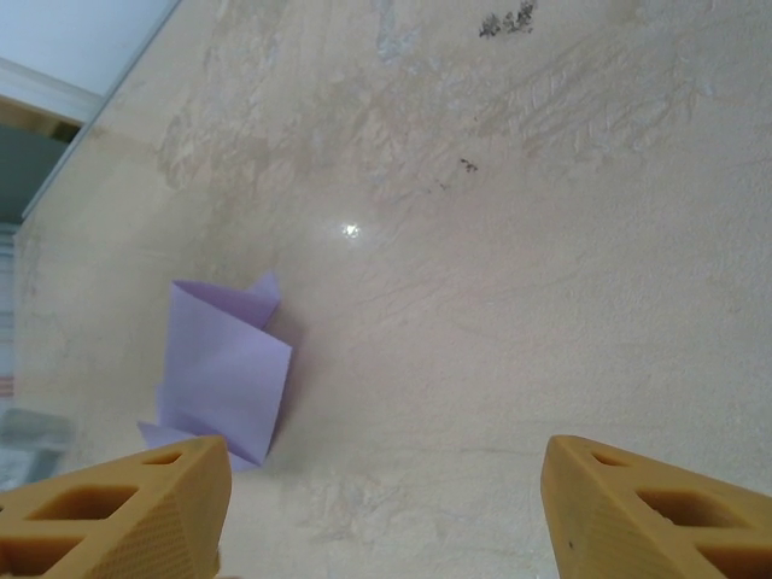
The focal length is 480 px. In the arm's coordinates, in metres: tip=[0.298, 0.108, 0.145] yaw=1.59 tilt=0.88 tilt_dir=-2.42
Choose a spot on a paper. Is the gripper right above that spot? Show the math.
Paper: at (226, 368)
Where the gripper would land: (588, 409)
Offset right in the image: about -0.231 m
Offset up in the image: about 0.015 m
Image right, in the arm's axes = (cos(yaw), sin(yaw)) = (cos(1.59), sin(1.59)) = (-0.019, 1.000)
Image up, in the arm's axes = (-sin(yaw), cos(yaw)) = (-1.000, -0.019)
Move = offset right * image right + offset up * image up = -0.231 * (-0.019, 1.000) + 0.015 * (-1.000, -0.019) = (-0.011, -0.231) m
Goal = tip + move = (0.298, 0.108) + (-0.011, -0.231) = (0.287, -0.123) m
Distance to move = sqrt((-0.011)^2 + (-0.231)^2) = 0.231 m
Lined up (within 0.02 m)? 0.231 >= 0.02, so no
